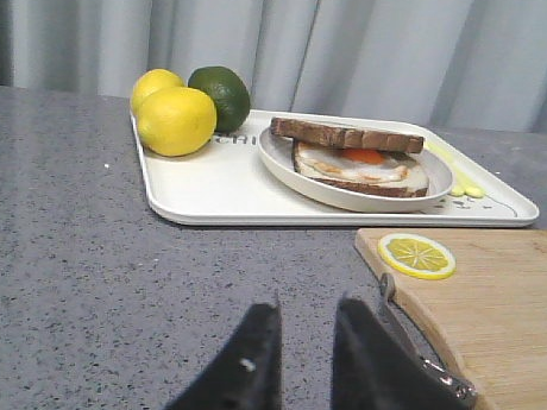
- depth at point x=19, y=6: 25.4 in
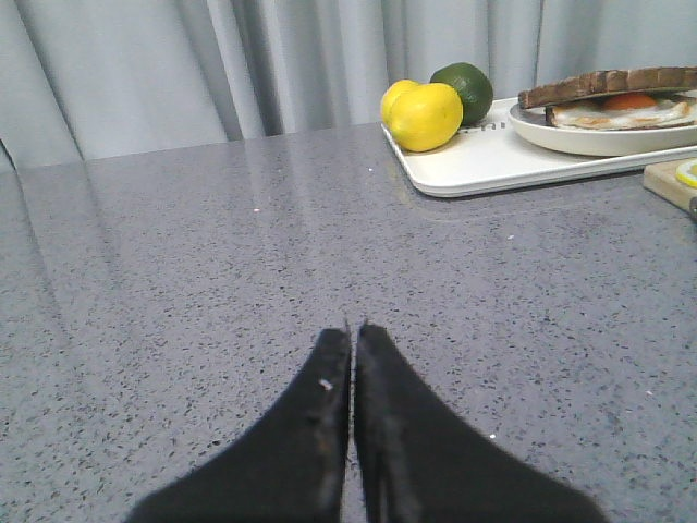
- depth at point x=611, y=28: 28.5 in
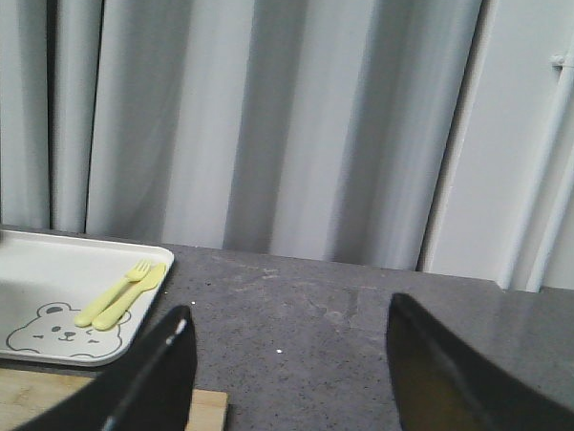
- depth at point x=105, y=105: 27.0 in
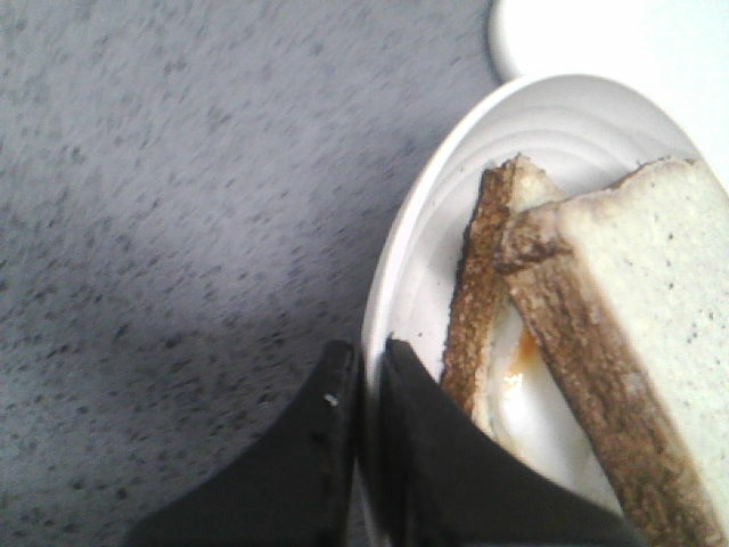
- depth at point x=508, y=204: 6.5 in
